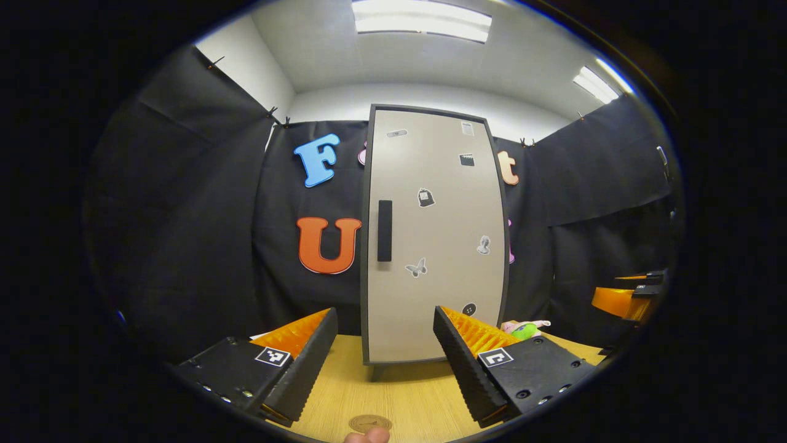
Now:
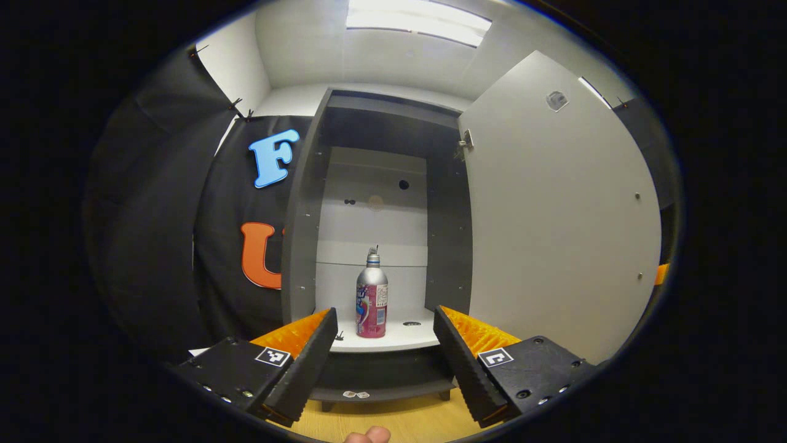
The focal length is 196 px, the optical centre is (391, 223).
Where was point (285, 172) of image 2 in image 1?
[332, 172]
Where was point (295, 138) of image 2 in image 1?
[336, 141]
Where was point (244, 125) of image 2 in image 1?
[284, 131]
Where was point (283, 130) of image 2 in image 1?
[323, 134]
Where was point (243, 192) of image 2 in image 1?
[295, 192]
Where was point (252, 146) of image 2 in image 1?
[297, 151]
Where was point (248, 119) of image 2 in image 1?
[287, 125]
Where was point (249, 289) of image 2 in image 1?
[306, 276]
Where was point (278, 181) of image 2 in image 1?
[326, 180]
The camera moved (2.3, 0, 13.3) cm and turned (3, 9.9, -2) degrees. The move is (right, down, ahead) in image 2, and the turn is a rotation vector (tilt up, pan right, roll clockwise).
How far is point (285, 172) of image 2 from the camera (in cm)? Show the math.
Same point in image 1: (332, 172)
Lens distortion: too large to triangulate
Depth by eye ≈ 74.9 cm
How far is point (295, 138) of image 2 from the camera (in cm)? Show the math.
Same point in image 1: (336, 141)
Lens distortion: too large to triangulate
Depth by eye ≈ 81.0 cm
